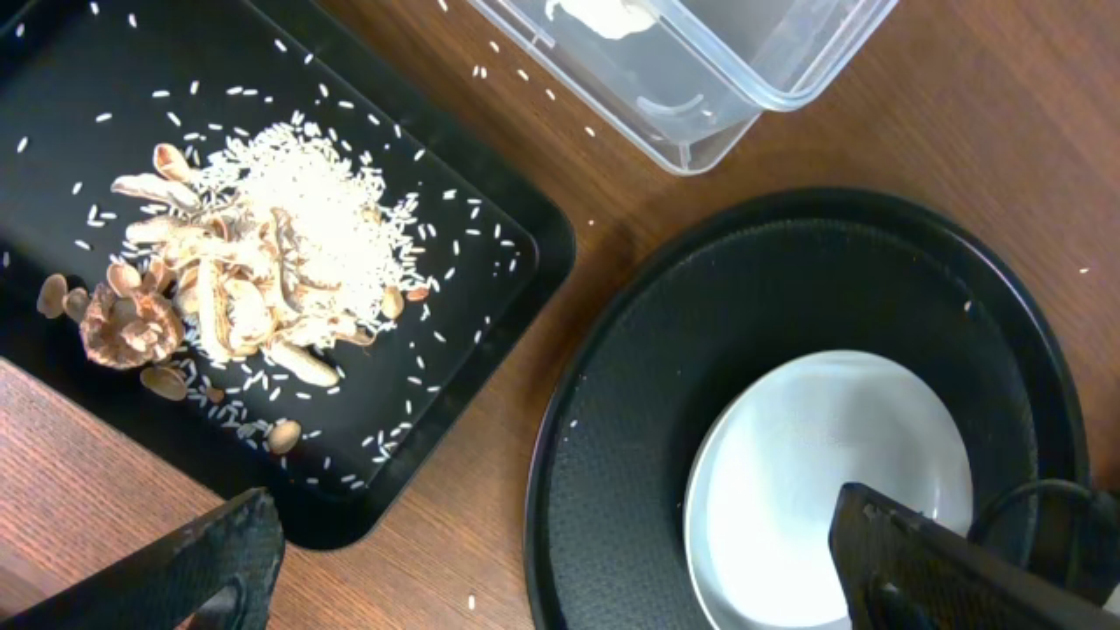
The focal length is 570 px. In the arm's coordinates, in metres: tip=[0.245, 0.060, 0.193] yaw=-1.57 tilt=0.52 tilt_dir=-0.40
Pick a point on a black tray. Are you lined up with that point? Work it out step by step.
Black tray: at (88, 63)
Going straight down, the gripper lands at: (476, 394)
Gap right in the image ≈ -0.177 m
Gap up in the image ≈ 0.150 m
Image right, in the arm's axes = (cos(yaw), sin(yaw)) = (cos(-1.57), sin(-1.57)) = (0.001, -1.000)
Image up, in the arm's axes = (-sin(yaw), cos(yaw)) = (1.000, 0.001)
Move = gap right × image right + gap up × image up = -0.177 × (0.001, -1.000) + 0.150 × (1.000, 0.001) = (0.150, 0.177) m
New position = tip + move = (0.245, 0.060) + (0.150, 0.177) = (0.395, 0.237) m
Distance to move = √(0.150² + 0.177²) = 0.232 m
Lined up (within 0.02 m)? 0.232 ≥ 0.02, so no
